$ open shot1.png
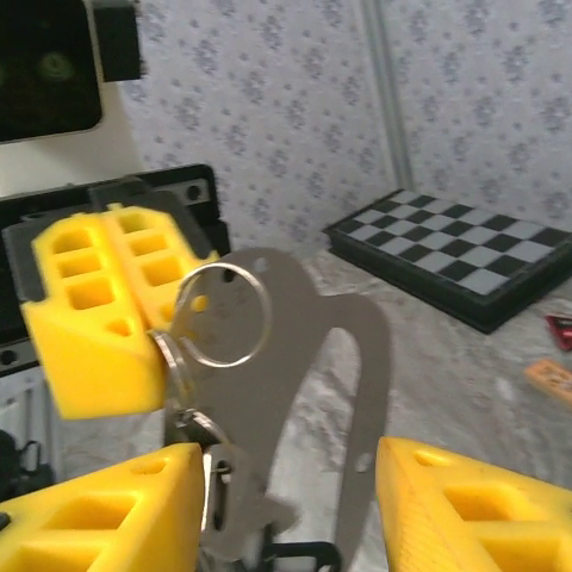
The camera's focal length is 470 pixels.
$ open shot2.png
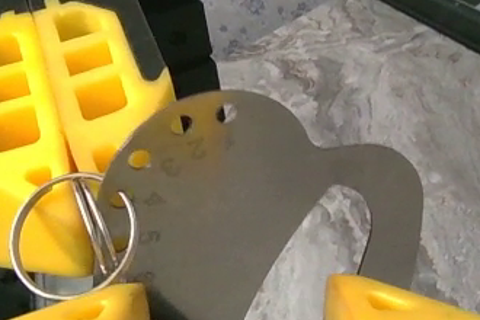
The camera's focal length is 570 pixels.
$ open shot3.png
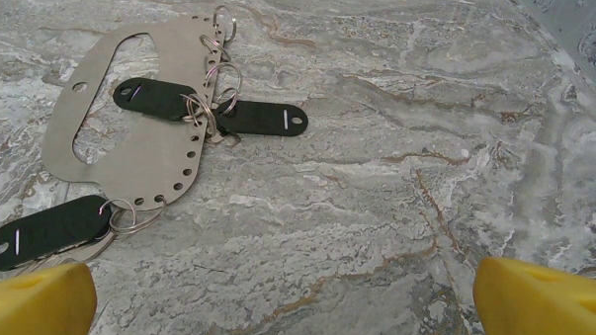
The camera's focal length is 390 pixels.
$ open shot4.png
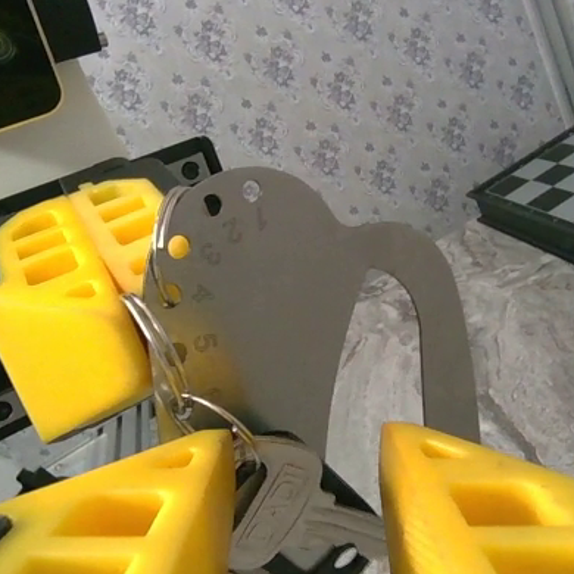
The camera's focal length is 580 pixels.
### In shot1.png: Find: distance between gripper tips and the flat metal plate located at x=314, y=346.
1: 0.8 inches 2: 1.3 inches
2

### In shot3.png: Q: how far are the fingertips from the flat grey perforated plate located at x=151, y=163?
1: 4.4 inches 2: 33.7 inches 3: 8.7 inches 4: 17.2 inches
1

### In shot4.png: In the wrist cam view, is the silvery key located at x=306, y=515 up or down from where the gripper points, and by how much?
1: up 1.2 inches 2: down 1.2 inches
2

